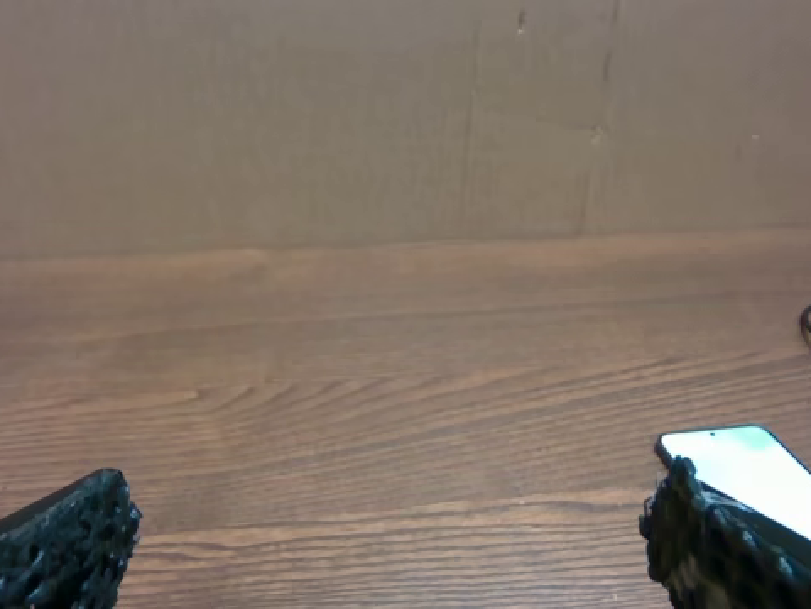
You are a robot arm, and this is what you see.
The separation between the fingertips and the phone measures 31 centimeters.
